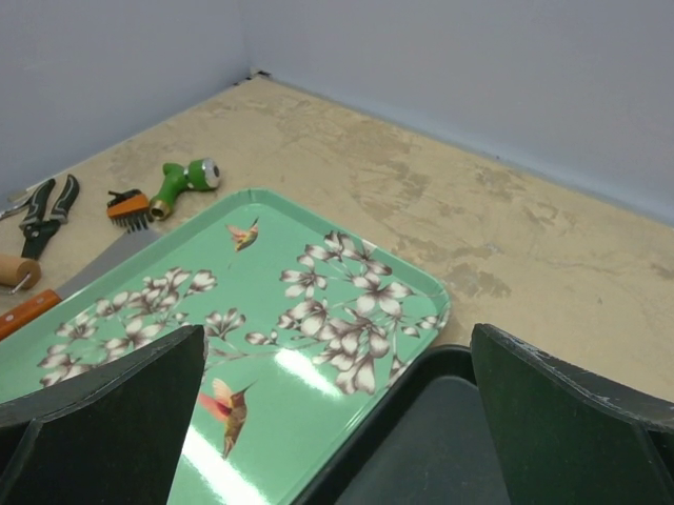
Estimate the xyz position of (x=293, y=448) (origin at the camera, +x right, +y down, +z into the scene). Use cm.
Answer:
(-3.3, 14.7, 34.1)

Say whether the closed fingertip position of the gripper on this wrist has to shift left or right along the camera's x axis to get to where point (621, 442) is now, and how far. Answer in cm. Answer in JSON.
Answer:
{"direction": "right", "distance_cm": 4.3}

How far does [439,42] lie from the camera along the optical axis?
57.5 cm

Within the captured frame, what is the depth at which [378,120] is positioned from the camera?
685mm

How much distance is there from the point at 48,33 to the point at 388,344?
637mm

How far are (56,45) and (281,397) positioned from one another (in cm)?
61.0

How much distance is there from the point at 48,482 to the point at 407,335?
13.84 inches

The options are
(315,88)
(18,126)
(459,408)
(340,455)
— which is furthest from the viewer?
(315,88)

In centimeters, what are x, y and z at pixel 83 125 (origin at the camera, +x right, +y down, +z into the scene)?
(-40.0, -20.0, 72.3)

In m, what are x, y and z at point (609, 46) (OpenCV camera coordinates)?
(0.267, -0.202, 0.444)

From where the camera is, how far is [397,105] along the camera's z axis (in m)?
0.686

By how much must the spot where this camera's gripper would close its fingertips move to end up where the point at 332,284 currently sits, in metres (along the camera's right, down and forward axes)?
(-0.005, 0.003, 0.304)

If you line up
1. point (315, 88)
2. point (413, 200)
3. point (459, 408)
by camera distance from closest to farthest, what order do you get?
point (459, 408) < point (413, 200) < point (315, 88)

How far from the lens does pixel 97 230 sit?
558 millimetres

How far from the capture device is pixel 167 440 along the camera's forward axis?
0.379 ft

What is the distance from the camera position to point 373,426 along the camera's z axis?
13.18 inches

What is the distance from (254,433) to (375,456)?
3.72 inches

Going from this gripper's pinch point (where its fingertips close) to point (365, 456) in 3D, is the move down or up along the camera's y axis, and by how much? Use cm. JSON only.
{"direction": "down", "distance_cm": 12.0}

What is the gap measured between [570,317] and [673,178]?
21.2cm

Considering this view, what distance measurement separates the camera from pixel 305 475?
0.325m

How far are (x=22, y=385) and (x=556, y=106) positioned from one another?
611mm

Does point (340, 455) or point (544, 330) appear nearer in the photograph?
point (340, 455)

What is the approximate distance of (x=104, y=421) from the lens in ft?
0.277

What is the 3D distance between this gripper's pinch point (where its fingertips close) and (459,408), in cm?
24.4

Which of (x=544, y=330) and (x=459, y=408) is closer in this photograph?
(x=459, y=408)

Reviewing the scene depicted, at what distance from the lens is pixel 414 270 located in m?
0.441

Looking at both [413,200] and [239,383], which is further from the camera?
[413,200]
